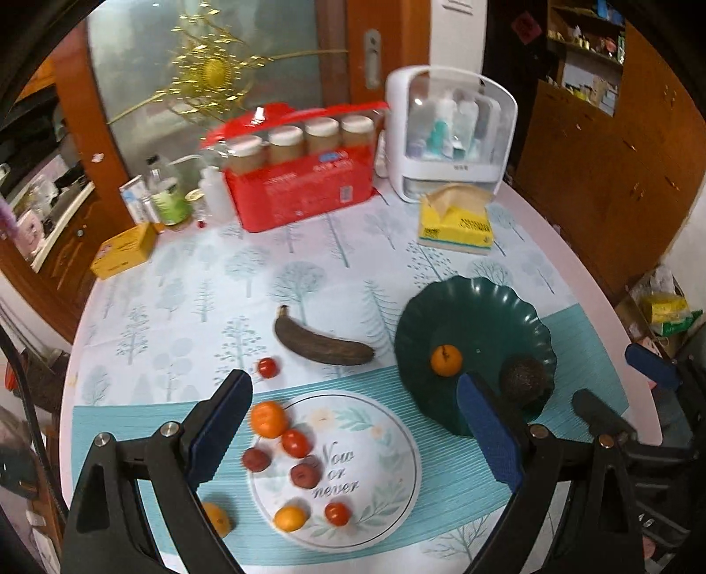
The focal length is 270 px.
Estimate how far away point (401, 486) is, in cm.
24.5
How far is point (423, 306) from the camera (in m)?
0.362
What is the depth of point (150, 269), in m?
0.460
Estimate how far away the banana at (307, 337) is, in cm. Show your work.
True size ≈ 12.6 cm
Edge pixels: (274, 321), (361, 364)
Apparent size = √((361 − 274)² + (364 − 321)²) = 97 px
Distance from the camera = focal length × true size / apparent size = 270 × 12.6 / 97 = 35.1 cm
